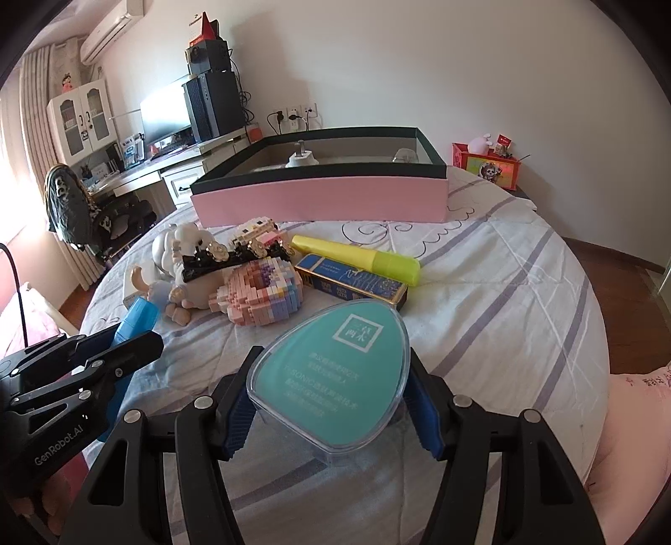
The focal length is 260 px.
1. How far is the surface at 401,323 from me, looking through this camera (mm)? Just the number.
106
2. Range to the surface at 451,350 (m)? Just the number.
0.130
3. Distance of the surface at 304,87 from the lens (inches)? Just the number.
42.6
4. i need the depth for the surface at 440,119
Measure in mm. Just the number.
1045
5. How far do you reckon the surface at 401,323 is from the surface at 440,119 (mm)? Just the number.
1401
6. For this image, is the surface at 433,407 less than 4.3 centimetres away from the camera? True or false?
false
